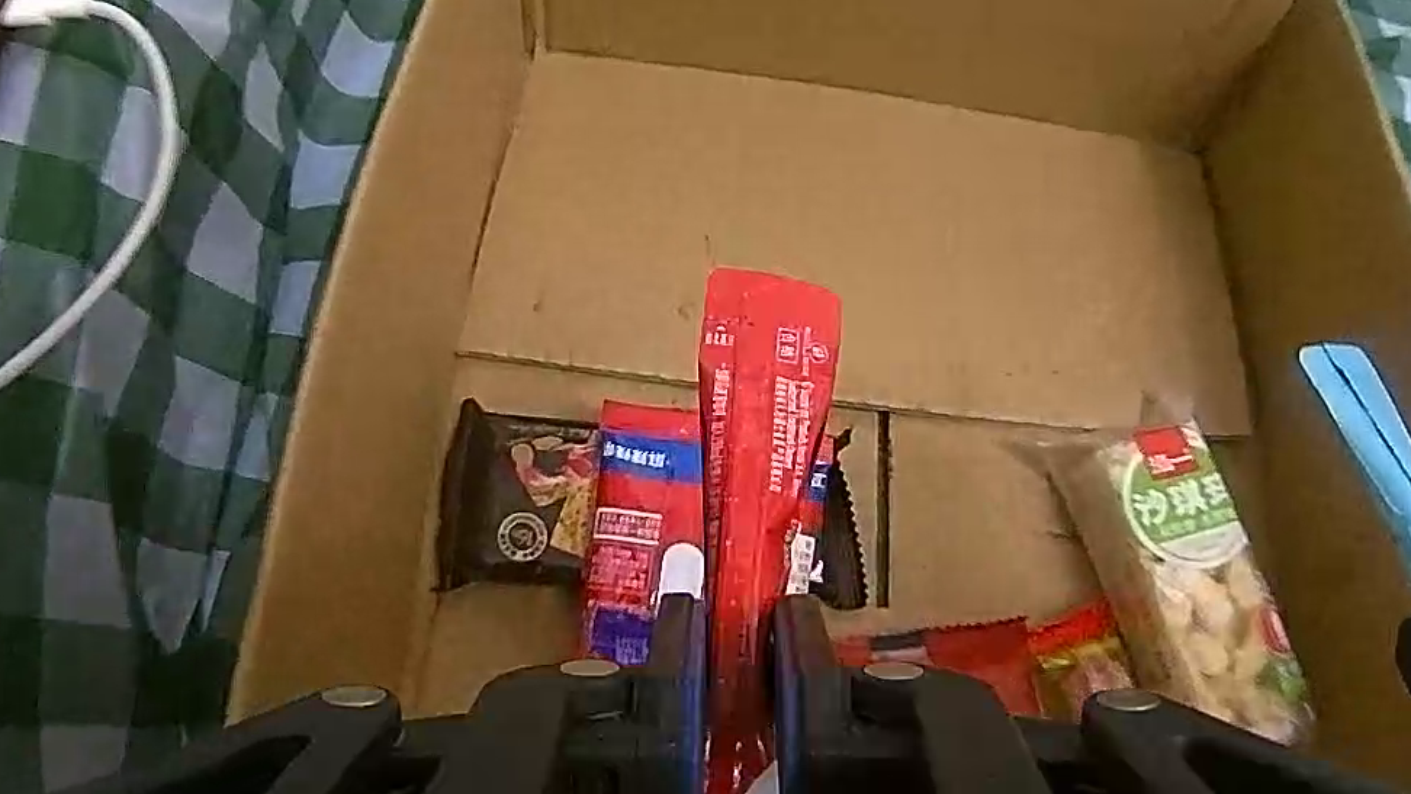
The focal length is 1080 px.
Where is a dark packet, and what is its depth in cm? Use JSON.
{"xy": [514, 500], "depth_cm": 28.7}
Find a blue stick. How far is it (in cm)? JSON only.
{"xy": [1392, 478], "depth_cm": 16.9}
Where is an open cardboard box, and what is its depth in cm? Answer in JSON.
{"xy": [1313, 115], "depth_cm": 31.9}
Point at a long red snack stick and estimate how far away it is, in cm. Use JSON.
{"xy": [768, 434], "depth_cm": 16.7}
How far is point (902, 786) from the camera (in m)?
0.09
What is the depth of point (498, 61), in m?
0.34
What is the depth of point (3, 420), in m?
0.21
